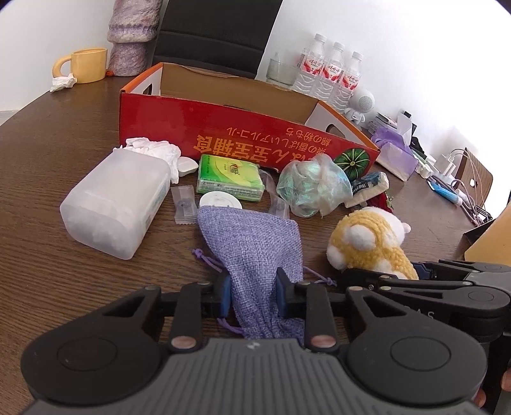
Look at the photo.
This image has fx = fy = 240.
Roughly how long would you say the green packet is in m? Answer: 0.066 m
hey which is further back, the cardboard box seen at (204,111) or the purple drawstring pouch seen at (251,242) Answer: The cardboard box
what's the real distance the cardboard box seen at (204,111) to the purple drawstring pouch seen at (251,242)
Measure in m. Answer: 0.145 m
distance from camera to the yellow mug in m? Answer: 0.357 m
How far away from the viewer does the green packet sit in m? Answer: 0.239 m
